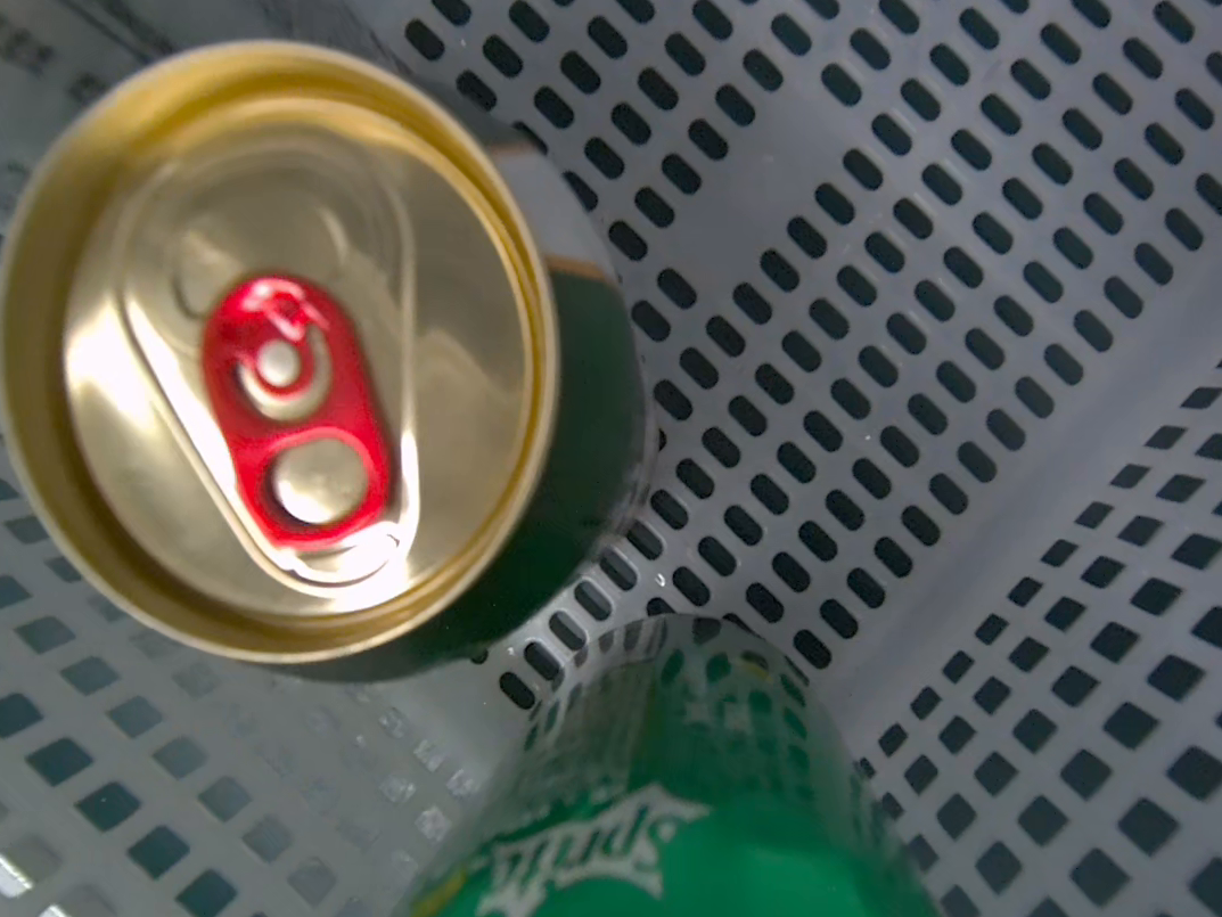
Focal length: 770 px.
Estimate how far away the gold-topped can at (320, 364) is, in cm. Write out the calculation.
Real size ≈ 5.3 cm
Endpoints: (193, 644), (441, 101)
Apparent size = √((441 - 193)² + (644 - 101)²) = 597 px
Distance from the camera = focal length × real size / apparent size = 770 × 5.3 / 597 = 6.8 cm
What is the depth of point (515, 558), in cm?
7.7
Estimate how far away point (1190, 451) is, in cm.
16.3
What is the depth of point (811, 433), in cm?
18.8
